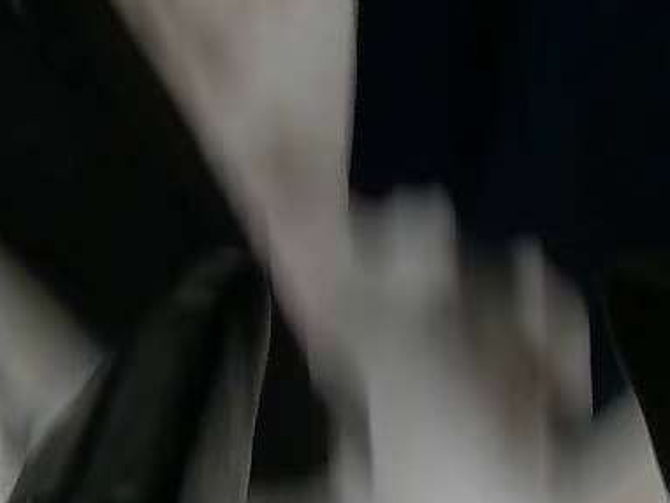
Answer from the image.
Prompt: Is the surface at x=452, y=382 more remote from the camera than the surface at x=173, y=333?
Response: Yes

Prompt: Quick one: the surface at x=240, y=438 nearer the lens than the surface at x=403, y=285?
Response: Yes

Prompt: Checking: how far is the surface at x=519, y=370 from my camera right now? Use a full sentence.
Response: The distance between the lens and the surface at x=519, y=370 is 768 millimetres.

